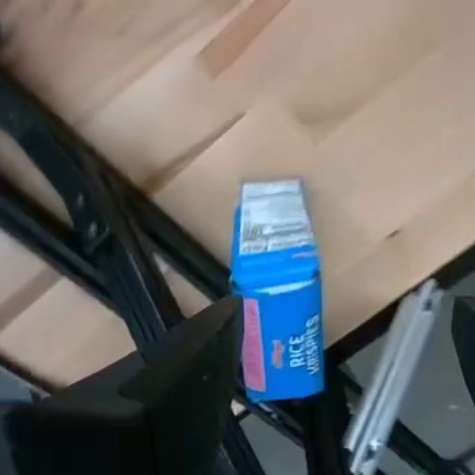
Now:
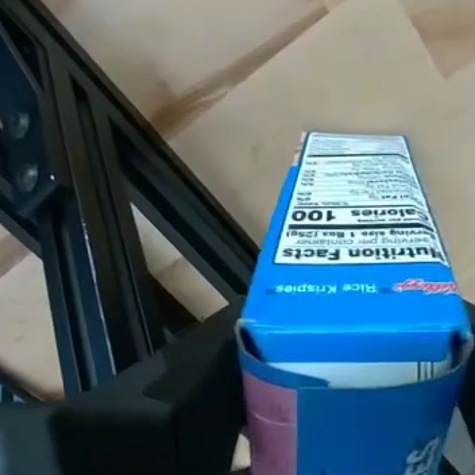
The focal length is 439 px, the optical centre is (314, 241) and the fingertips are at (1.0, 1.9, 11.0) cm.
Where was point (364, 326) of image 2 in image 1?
[281, 274]
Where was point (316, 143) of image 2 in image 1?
[248, 190]
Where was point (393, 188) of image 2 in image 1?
[289, 212]
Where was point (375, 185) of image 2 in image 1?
[281, 212]
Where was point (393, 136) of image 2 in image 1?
[293, 180]
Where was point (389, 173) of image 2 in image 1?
[287, 204]
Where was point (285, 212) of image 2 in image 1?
[240, 233]
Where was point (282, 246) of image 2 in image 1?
[241, 247]
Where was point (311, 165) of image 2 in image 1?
[247, 204]
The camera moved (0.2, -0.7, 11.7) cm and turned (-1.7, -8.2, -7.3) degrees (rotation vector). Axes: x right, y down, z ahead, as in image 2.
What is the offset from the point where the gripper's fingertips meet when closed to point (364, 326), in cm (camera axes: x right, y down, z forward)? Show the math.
In image 1: (281, 274)
Lens distortion: small
Without the rotation = (281, 274) rotated by (1.7, 8.2, 7.3) degrees = (341, 260)
Shift in y = 260 − 326 = -66 px
Pixels from centre = 260 − 241 = 19 px
Depth = (focal length × move down − pixels from centre × move ahead) / shift = (439 × (-0.7) − 19 × 11.7) / (-66) = (-307.3 − 222.3) / (-66) = -529.6 / (-66) = 8.0 cm
Right of the camera = (x − centre x) × depth / focal length = (364 − 314) × 8.0 / 439 = 0.9 cm
Down from the camera = (y − centre y) × depth / focal length = (326 − 241) × 8.0 / 439 = 1.5 cm
From the fingertips = (right, down, depth) − fingertips = (0.9, 1.5, 8.0) − (1.0, 1.9, 11.0) = (-0.1, -0.4, -3.0) cm
Between the fingers? maybe
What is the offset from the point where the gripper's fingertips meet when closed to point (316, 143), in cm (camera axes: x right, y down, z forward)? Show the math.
In image 1: (248, 190)
Lens distortion: small
Without the rotation = (248, 190) rotated by (1.7, 8.2, 7.3) degrees = (319, 173)
Shift in y = 173 − 143 = 30 px
Pixels from centre = 173 − 241 = -68 px
Depth = (focal length × move down − pixels from centre × move ahead) / shift = (439 × (-0.7) − (-68) × 11.7) / 30 = (-307.3 − (-795.6)) / 30 = 488.3 / 30 = 16.3 cm
Right of the camera = (x − centre x) × depth / focal length = (316 − 314) × 16.3 / 439 = 0.1 cm
Down from the camera = (y − centre y) × depth / focal length = (143 − 241) × 16.3 / 439 = -3.6 cm
From the fingertips = (right, down, depth) − fingertips = (0.1, -3.6, 16.3) − (1.0, 1.9, 11.0) = (-0.9, -5.5, 5.3) cm
Between the fingers? no
